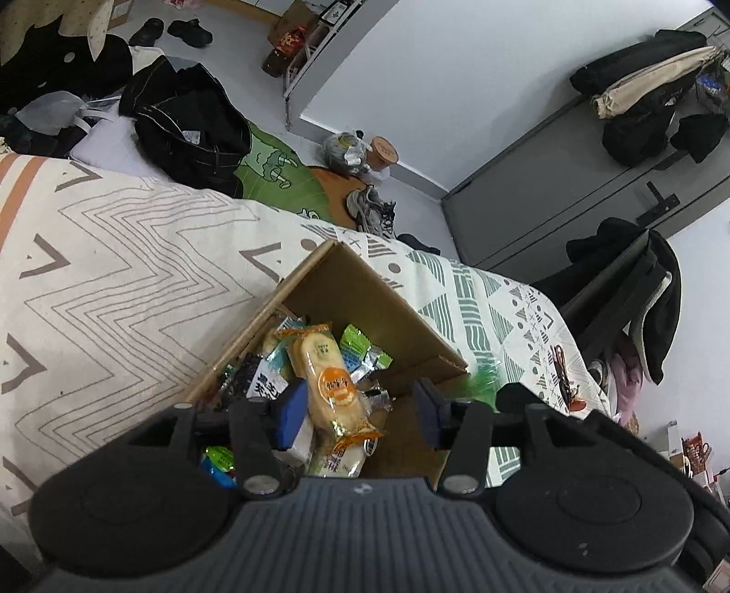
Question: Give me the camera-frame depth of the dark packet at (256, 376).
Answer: Depth: 7.9 inches.

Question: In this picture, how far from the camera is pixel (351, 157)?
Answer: 45.4 inches from the camera.

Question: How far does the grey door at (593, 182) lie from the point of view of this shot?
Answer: The grey door at (593, 182) sits about 42.8 inches away.

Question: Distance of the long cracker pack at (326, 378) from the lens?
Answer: Its depth is about 9.0 inches.

